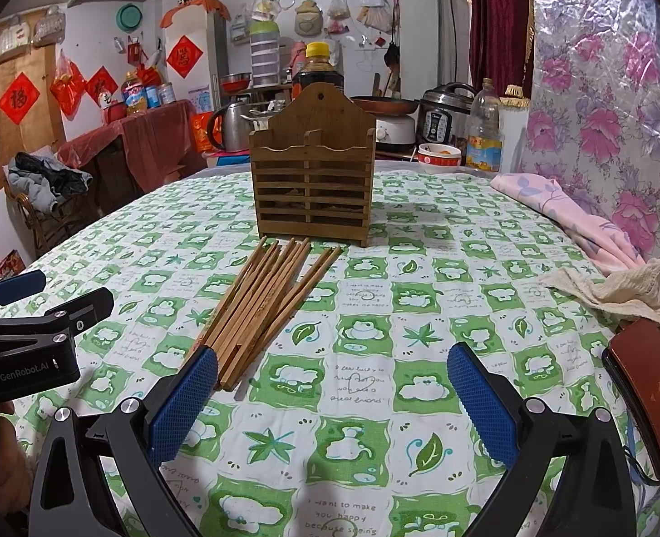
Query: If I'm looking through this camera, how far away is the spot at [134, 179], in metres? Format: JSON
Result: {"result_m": 1.443}
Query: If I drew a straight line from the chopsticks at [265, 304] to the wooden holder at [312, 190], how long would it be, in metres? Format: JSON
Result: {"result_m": 0.152}
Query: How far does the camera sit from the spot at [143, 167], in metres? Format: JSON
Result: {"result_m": 1.479}
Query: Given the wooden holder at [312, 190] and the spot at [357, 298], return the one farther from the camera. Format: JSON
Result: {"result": "wooden holder at [312, 190]"}
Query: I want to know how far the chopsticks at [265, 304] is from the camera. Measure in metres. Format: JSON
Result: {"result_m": 0.233}
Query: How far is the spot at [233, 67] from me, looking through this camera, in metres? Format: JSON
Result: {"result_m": 2.054}
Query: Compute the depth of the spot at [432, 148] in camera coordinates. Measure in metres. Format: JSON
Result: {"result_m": 0.695}
